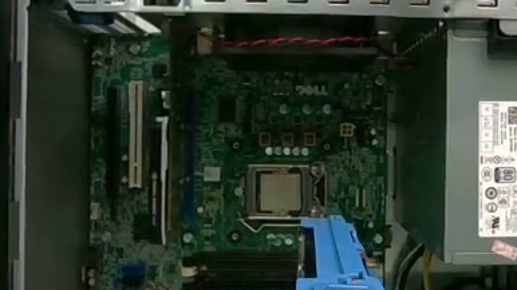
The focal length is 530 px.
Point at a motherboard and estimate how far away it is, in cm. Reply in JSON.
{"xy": [214, 153], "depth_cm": 43.6}
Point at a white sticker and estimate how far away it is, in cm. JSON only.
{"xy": [514, 128], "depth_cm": 30.2}
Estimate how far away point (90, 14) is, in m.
0.296
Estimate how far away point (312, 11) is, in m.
0.283
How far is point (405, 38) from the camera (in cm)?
38.0
